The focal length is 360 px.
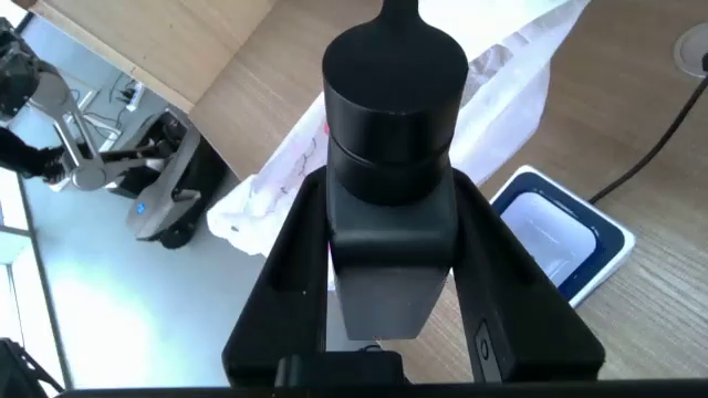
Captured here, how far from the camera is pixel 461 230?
0.106 m

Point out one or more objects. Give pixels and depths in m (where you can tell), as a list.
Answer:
- black cable (658, 148)
- bottle (392, 122): 0.078 m

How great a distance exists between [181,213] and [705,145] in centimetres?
159.1

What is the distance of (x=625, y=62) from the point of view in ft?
1.079

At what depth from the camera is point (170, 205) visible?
143.5cm

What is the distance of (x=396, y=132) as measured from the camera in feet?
0.265

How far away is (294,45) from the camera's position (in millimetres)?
560

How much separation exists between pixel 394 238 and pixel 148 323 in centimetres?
193.7

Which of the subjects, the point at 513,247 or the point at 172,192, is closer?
the point at 513,247

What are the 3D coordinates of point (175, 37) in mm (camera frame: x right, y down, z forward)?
(-284, -257, 575)

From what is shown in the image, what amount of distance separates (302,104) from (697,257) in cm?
44.2

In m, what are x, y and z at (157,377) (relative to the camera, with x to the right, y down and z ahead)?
(-0.848, 0.787, 1.553)

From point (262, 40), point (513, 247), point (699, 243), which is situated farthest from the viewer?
point (262, 40)

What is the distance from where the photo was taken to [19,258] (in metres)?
2.523

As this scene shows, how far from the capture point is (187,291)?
159.3 centimetres

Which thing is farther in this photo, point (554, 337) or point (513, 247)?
point (513, 247)

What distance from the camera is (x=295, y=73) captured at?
0.537m

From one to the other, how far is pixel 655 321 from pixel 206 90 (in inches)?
26.91
